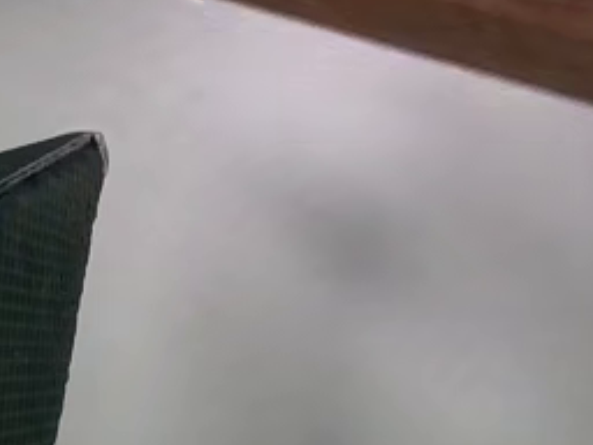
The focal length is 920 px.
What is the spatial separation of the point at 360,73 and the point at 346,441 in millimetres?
77

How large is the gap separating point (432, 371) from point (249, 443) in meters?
0.032

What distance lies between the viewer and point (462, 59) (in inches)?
7.30

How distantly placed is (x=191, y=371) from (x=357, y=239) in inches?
1.48

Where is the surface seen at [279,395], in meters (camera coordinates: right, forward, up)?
(-0.003, 0.157, -0.028)

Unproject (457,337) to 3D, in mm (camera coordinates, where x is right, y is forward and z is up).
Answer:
(27, 157, -19)

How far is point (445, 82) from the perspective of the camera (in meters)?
0.185

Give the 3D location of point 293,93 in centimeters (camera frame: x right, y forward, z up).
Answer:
(-0.1, 19.1, 2.7)

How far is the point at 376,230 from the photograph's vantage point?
0.170m

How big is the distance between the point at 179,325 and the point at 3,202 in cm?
9.0

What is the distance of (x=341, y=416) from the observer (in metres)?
0.154

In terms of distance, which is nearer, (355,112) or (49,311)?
(49,311)

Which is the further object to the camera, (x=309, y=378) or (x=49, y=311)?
(x=309, y=378)

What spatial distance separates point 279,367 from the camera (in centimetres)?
16.0

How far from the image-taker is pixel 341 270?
0.167 m

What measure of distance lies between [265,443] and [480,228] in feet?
0.174

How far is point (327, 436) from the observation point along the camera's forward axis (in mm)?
152

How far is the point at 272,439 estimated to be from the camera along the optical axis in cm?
15.4

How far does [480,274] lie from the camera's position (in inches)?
6.36

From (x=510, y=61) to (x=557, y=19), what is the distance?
1.3 centimetres

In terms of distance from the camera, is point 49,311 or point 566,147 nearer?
point 49,311
